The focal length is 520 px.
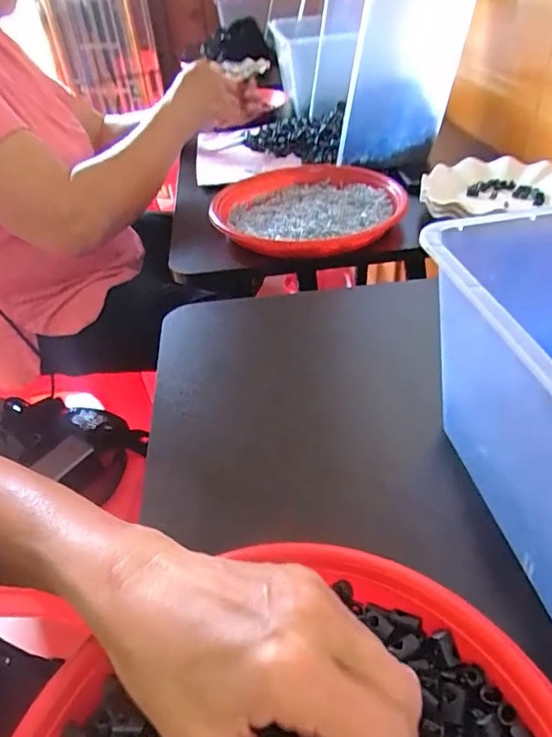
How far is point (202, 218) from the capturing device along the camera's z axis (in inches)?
28.87

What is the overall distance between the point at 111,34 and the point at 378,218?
1828mm

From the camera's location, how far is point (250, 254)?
639 millimetres

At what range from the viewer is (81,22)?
6.576 feet

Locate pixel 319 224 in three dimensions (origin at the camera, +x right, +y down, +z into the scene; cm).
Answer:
(5.1, -17.1, 61.9)

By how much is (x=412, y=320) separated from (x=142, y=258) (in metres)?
0.68

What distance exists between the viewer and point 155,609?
0.20 metres

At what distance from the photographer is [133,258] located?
3.269 ft

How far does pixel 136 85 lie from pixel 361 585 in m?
2.18

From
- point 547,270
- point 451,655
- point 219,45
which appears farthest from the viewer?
point 219,45

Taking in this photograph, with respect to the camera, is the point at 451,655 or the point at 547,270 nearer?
the point at 451,655

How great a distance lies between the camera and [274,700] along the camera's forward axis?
0.18m

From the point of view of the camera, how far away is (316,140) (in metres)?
0.86

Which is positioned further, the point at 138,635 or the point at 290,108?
the point at 290,108

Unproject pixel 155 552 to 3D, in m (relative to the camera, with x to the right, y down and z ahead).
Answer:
(-0.053, 0.081, 0.228)

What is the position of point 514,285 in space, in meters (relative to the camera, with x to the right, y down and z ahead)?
(0.161, -0.056, 0.352)

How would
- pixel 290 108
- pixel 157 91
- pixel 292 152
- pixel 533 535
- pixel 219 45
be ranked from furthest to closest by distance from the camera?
pixel 157 91
pixel 219 45
pixel 290 108
pixel 292 152
pixel 533 535

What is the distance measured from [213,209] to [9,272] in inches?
14.80

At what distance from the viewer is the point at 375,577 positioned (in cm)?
27.0

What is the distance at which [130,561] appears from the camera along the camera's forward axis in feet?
0.73

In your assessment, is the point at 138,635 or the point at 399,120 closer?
the point at 138,635

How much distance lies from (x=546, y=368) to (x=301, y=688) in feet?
0.49

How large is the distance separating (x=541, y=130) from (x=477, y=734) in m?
0.72
